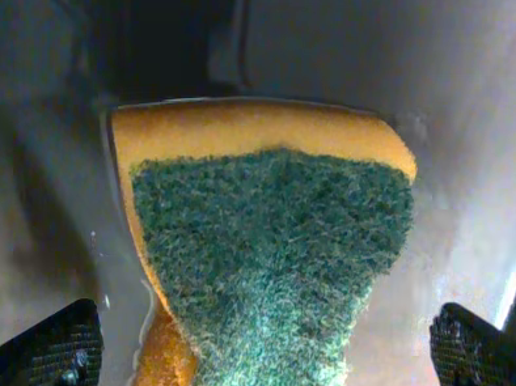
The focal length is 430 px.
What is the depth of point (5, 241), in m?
0.090
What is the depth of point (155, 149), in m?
0.073
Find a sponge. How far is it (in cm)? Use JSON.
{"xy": [266, 183], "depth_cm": 7.6}
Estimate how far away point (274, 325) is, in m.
0.087
